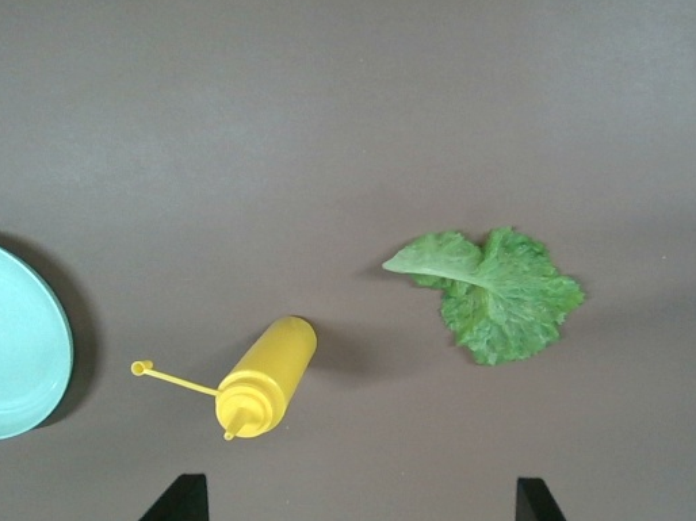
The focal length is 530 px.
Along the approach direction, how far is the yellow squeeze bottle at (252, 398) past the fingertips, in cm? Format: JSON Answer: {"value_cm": 17.7}
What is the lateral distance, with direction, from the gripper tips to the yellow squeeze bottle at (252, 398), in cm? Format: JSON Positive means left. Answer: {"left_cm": 8.5}
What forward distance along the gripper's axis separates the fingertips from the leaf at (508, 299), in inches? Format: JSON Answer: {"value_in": 11.5}
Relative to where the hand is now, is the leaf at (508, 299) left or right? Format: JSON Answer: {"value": "right"}
